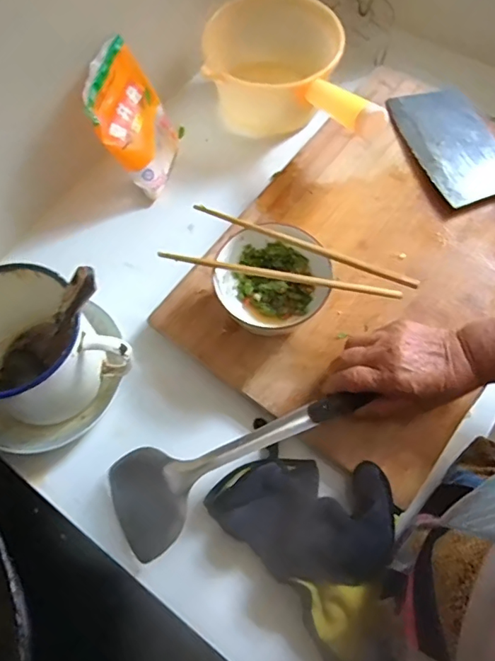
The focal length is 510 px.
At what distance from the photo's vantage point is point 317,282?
0.485 metres

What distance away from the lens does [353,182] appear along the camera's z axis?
24.20 inches

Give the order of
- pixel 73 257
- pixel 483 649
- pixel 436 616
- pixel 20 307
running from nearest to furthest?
pixel 483 649, pixel 436 616, pixel 20 307, pixel 73 257

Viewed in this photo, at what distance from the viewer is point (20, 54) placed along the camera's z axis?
897 mm

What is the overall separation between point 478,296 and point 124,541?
0.444 metres

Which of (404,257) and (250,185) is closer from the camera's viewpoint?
(404,257)

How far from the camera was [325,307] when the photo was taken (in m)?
0.548

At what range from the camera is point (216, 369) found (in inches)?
20.76

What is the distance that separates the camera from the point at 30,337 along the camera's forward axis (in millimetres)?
552

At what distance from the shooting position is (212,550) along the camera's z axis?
18.80 inches

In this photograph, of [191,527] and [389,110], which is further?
[389,110]

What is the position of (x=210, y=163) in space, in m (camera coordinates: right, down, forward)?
(-0.050, -0.222, 0.675)

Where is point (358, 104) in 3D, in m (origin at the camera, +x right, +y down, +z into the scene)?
(0.122, -0.247, 0.553)

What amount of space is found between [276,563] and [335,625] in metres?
0.069

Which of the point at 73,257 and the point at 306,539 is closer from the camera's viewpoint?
the point at 306,539

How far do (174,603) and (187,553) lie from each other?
43 millimetres

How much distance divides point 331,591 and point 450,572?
207 millimetres

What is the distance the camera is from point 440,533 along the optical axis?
0.292 meters

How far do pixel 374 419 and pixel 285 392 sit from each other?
0.090 m

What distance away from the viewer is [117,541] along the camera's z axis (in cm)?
48.5

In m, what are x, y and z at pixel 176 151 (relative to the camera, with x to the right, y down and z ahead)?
(-0.094, -0.235, 0.666)

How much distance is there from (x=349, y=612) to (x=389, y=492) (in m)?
0.108

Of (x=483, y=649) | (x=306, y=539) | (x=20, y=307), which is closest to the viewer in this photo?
(x=483, y=649)
